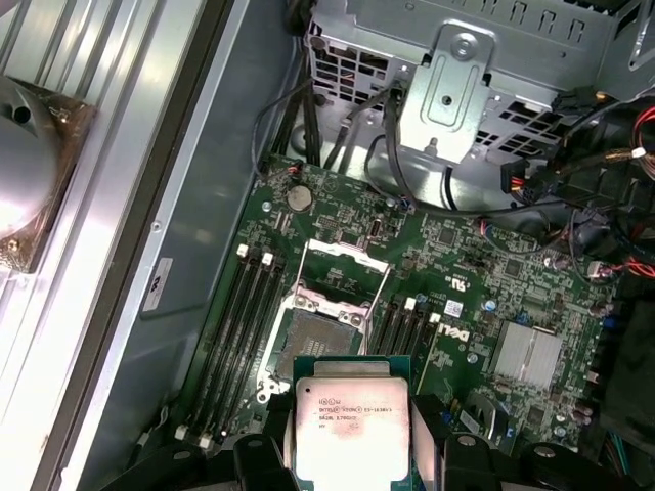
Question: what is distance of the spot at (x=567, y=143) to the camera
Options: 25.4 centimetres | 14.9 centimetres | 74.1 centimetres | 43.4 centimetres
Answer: 25.4 centimetres

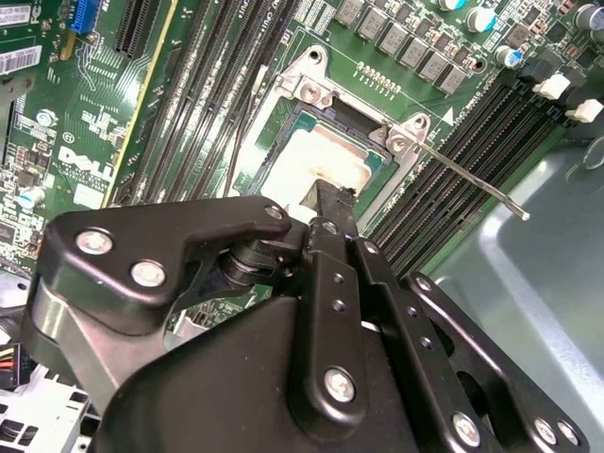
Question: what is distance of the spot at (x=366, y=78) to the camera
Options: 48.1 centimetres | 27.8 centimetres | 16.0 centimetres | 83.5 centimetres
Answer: 16.0 centimetres

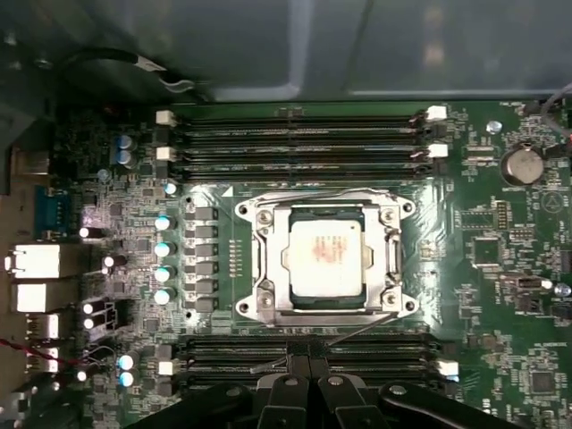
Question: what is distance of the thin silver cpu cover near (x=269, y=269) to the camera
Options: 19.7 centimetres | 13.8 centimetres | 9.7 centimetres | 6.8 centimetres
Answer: 19.7 centimetres

